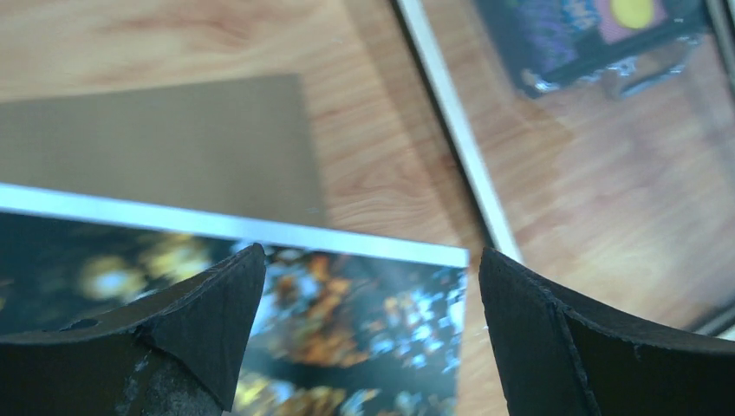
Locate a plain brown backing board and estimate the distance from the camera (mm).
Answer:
(156, 147), 292 mm

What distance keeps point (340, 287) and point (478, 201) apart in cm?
13.4

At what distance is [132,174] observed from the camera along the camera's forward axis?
0.938ft

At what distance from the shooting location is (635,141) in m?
0.392

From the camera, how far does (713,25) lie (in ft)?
1.234

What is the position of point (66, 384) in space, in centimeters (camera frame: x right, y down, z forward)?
(-4.4, 2.5, 5.3)

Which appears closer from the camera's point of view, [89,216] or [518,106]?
[89,216]

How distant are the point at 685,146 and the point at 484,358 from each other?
32.4cm

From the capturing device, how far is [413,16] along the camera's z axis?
0.288 meters

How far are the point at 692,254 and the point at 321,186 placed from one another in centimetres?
39.3

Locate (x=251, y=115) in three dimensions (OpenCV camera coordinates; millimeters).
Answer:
(-102, -80, 310)

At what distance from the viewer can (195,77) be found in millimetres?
304

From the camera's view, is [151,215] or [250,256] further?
[151,215]

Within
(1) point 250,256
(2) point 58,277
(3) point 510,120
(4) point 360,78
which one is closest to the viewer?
(1) point 250,256

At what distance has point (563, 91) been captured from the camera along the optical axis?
38.0cm

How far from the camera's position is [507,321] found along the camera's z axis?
0.390ft

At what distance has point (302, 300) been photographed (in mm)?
300

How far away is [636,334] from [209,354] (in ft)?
0.326
